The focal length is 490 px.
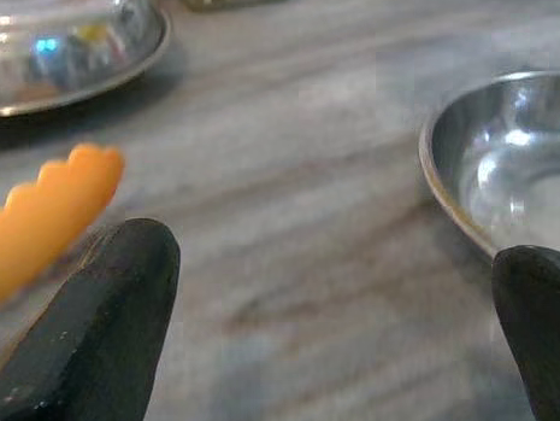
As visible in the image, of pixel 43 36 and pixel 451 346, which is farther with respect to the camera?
pixel 43 36

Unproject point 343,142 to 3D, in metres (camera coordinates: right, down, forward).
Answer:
(0.031, -0.032, 0.234)

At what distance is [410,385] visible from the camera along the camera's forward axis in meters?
0.143

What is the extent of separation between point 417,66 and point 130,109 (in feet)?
0.548

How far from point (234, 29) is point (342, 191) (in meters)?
0.179

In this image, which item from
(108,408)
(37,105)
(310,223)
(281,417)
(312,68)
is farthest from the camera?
(312,68)

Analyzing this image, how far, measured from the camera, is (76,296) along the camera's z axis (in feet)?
0.229

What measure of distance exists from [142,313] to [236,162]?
0.152m

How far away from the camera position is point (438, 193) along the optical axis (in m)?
0.166

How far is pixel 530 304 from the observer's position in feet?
0.283

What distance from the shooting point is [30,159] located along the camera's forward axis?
0.756 feet

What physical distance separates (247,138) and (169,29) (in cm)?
9.0

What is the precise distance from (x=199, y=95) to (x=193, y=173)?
0.224 feet

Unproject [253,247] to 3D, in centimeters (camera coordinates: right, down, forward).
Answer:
(-1.0, 1.4, 18.6)

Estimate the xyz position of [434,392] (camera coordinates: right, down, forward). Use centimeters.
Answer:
(4.6, 5.4, 14.1)

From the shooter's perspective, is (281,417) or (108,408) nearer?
(108,408)

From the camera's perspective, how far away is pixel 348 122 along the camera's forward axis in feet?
0.811

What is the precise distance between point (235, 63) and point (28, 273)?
187 millimetres

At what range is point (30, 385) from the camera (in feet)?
0.186

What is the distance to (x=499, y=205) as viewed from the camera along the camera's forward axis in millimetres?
195

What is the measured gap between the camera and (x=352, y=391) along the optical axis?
0.467ft

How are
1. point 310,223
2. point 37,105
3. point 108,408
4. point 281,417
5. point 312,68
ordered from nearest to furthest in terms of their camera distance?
point 108,408
point 281,417
point 310,223
point 37,105
point 312,68

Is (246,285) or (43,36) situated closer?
(246,285)
